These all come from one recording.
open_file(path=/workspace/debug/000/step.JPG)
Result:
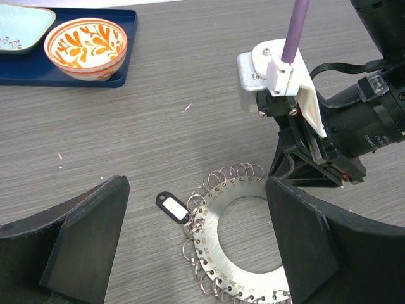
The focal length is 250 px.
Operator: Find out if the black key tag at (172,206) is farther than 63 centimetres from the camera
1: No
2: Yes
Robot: 1
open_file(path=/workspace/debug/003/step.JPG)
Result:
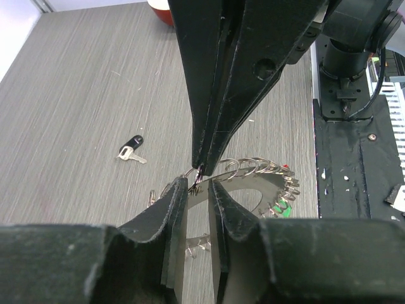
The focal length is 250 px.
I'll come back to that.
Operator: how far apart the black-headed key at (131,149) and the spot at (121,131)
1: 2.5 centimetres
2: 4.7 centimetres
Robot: 2
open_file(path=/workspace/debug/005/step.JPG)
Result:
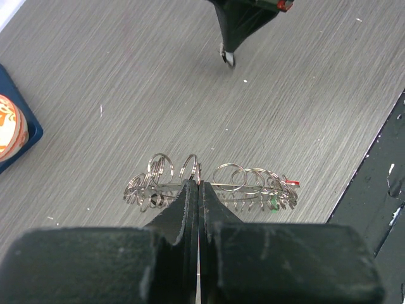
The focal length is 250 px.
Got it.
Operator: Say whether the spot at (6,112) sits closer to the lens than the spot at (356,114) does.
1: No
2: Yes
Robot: 1
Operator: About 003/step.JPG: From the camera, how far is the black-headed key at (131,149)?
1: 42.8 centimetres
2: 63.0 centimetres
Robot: 1
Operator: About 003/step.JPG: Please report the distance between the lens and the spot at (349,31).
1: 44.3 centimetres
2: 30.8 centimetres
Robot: 2
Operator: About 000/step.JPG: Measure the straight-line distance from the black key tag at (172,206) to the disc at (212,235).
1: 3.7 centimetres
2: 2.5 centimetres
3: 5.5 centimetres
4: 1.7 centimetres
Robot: 3
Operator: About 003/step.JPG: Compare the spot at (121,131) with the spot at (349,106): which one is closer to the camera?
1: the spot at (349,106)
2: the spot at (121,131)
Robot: 1
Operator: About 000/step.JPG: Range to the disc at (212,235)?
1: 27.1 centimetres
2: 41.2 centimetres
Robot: 1
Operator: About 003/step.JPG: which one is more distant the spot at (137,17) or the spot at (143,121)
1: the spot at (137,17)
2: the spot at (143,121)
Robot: 1
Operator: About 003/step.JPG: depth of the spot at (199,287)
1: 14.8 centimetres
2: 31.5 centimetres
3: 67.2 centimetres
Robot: 2
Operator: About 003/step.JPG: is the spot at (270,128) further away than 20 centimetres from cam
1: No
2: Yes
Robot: 2
